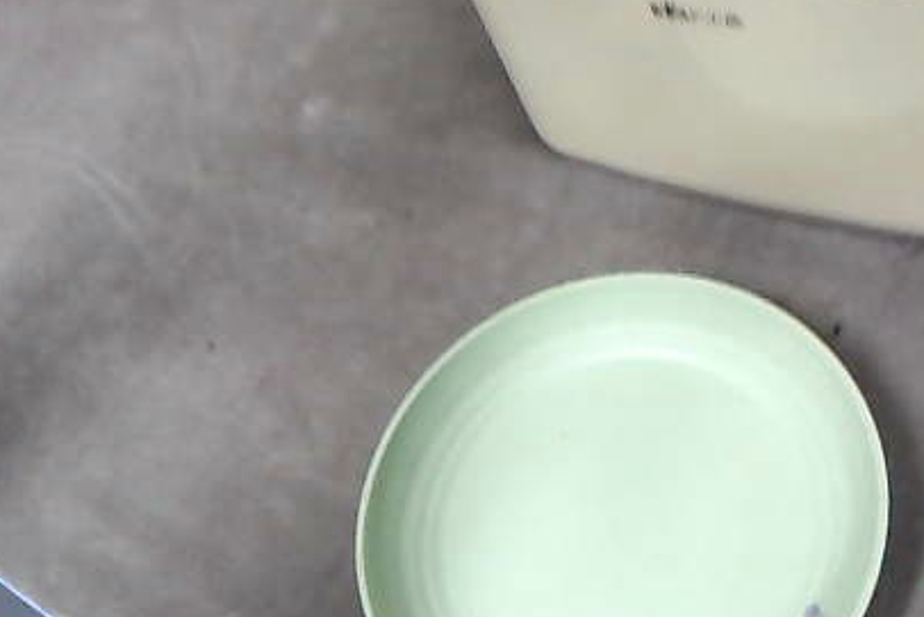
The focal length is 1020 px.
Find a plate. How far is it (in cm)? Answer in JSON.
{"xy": [627, 520], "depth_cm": 39.5}
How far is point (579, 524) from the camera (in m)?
0.401
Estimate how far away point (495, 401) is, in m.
0.429
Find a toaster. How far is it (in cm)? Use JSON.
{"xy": [809, 53], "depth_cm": 31.9}
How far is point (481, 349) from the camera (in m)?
0.430
